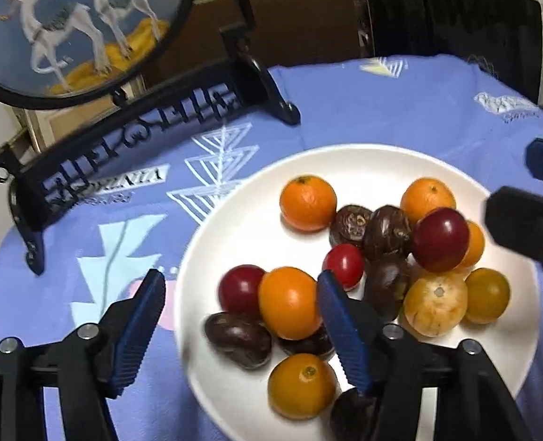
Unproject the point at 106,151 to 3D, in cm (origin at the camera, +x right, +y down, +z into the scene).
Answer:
(-20.2, -8.5, 30.9)

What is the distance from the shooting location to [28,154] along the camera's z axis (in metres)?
1.007

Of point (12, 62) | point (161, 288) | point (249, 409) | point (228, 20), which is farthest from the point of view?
point (228, 20)

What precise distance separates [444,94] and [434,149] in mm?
154

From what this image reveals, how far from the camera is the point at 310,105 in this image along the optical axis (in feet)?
1.281

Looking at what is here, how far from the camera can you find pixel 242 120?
15.59 inches

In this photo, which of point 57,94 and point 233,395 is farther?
point 57,94

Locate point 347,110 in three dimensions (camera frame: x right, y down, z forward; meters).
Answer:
(0.106, -0.148, 0.366)

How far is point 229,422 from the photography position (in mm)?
121

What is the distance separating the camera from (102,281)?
23.3 centimetres

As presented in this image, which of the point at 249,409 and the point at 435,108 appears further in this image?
the point at 435,108

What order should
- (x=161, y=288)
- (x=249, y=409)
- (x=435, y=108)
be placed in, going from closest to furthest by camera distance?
(x=161, y=288), (x=249, y=409), (x=435, y=108)

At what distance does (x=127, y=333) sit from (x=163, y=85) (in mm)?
319

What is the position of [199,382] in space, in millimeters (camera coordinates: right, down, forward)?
(-37, 89, 137)

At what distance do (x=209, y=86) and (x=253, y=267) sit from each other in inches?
10.71

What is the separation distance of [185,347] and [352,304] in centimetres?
10.6

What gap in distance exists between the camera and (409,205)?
0.650 ft

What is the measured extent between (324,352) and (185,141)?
33.0 centimetres

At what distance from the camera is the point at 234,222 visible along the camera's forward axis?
0.747 ft

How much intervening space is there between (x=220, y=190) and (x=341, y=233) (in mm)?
144

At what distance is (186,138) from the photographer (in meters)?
0.382

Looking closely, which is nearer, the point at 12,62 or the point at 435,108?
the point at 12,62

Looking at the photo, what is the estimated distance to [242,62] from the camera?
1.127 feet
